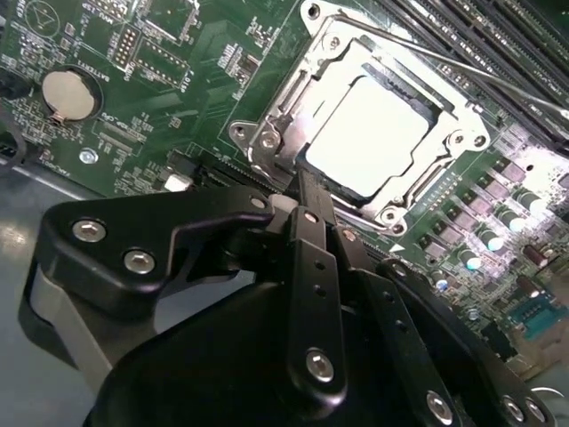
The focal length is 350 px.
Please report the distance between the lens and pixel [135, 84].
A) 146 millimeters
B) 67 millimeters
A
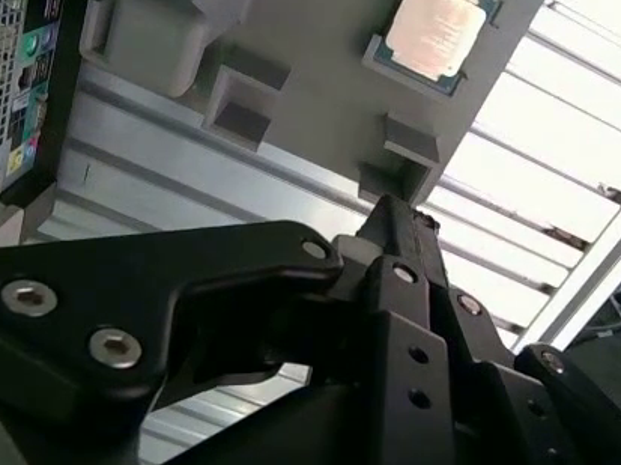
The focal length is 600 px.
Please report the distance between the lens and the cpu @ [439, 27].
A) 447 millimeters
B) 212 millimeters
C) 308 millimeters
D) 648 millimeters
C
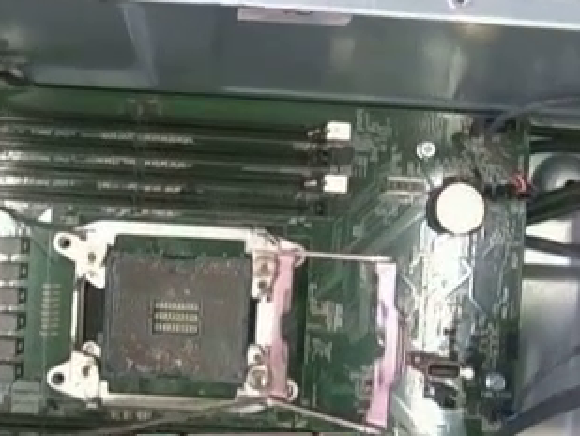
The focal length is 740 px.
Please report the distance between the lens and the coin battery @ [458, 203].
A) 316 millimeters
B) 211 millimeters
A
